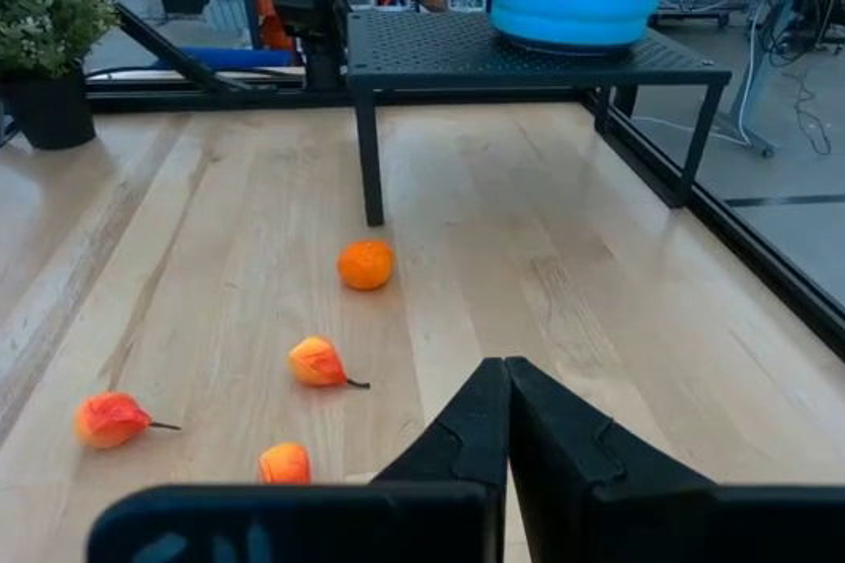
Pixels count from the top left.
i need the depth for the small orange-yellow fruit @ (x=365, y=257)
Use inches. Answer in JSON.
=> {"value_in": 15}
The small orange-yellow fruit @ (x=365, y=257) less wide than 1 inch? Answer in JSON.
=> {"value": false}
Estimate how far from the lens the potted plant @ (x=15, y=42) is. Use inches. Answer in JSON.
=> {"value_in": 18}
